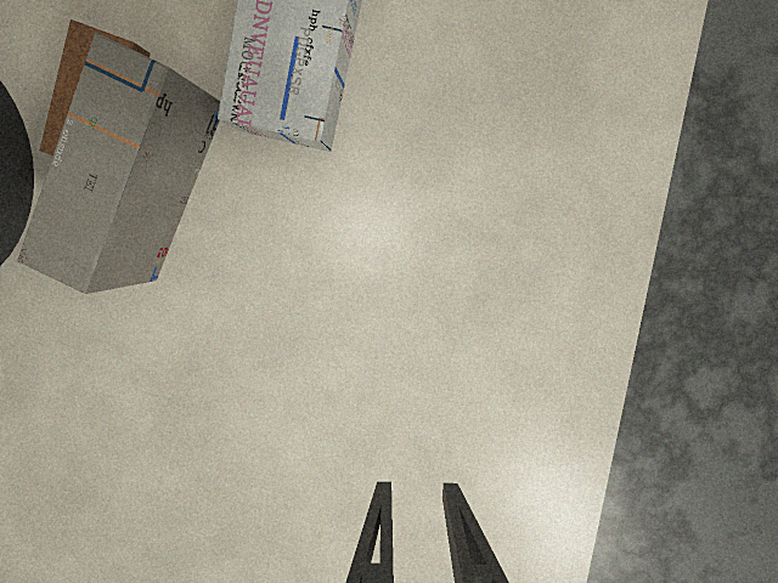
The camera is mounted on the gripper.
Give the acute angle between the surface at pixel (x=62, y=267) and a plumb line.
approx. 90 deg
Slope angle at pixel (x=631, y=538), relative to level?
approx. 0 deg
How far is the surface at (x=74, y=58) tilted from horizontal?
approx. 0 deg
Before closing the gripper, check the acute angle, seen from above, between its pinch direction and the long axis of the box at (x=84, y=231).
approx. 66 deg
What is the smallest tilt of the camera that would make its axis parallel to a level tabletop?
approx. 82 deg
